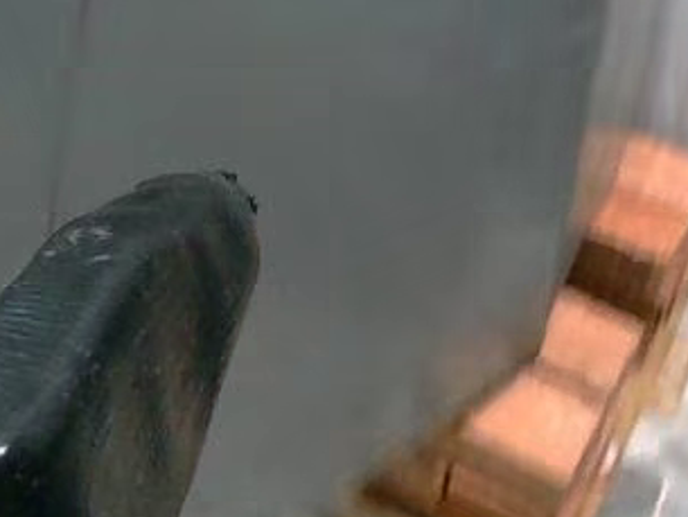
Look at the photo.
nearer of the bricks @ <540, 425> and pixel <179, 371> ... pixel <179, 371>
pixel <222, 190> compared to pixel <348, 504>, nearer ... pixel <222, 190>
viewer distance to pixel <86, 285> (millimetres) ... 73
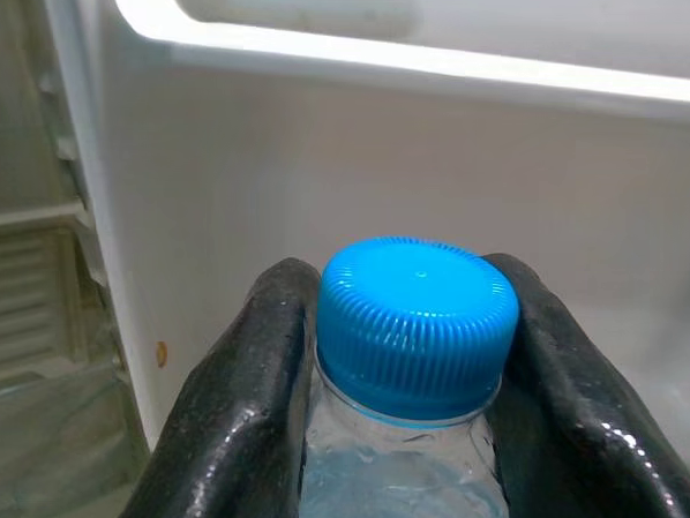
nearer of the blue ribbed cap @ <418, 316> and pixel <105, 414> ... blue ribbed cap @ <418, 316>
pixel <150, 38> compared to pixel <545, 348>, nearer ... pixel <545, 348>
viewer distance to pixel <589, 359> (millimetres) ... 63
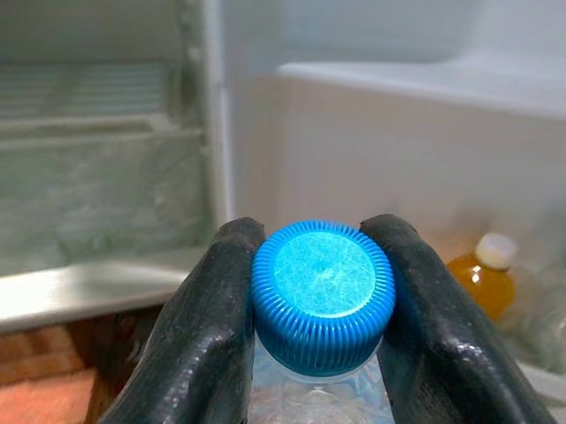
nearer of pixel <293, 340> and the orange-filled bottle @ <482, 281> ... pixel <293, 340>
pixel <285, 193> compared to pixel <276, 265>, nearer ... pixel <276, 265>
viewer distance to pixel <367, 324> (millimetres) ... 67
